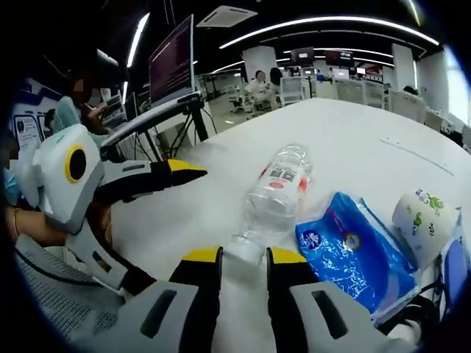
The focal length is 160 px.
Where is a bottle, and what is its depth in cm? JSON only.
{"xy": [274, 198], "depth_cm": 13.6}
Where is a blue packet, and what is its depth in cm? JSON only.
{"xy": [349, 254], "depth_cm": 10.8}
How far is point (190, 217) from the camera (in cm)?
20.8
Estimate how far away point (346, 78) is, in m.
2.049
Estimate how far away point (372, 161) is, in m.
0.222
